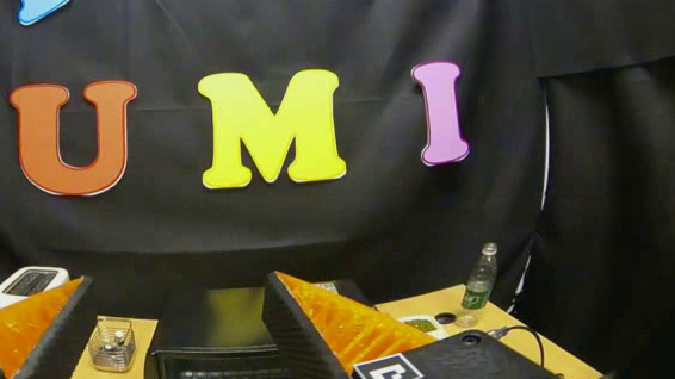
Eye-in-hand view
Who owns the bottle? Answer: Can't tell from the photo
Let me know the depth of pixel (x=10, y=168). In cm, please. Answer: 59.4
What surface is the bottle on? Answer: A light wooden tabletop
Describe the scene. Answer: A gripper with orange-faced fingers is in front of a light wooden tabletop holding a clear plastic bottle, a small wire basket and a black box-like object. Behind it hangs a black cloth with large colorful letters, including an orange-brown U, a yellow M and a purple I.
